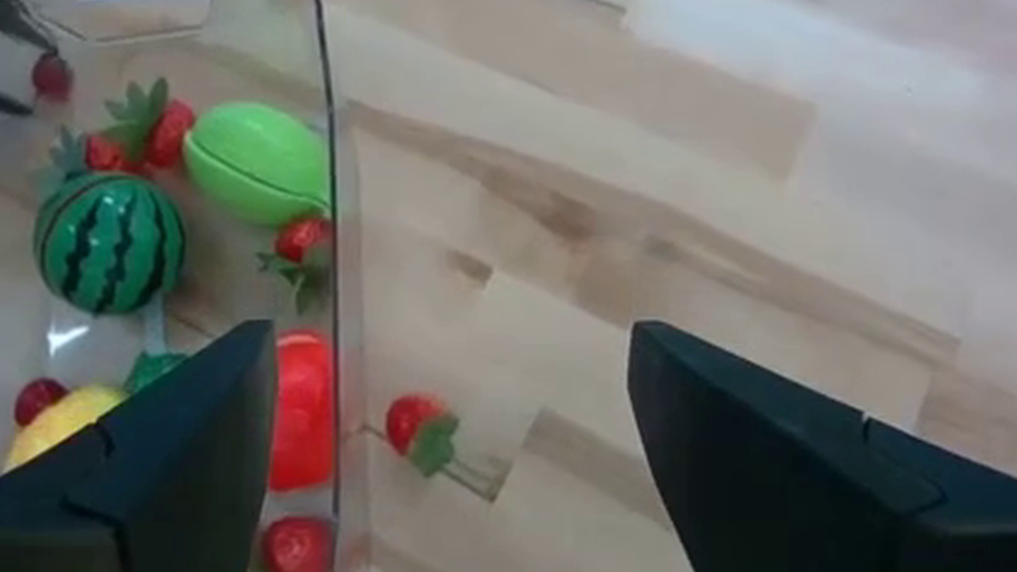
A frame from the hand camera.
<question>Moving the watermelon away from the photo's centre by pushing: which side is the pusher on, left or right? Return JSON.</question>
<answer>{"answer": "right"}</answer>
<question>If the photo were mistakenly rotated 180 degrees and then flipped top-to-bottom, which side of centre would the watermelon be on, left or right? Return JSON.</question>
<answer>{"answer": "right"}</answer>
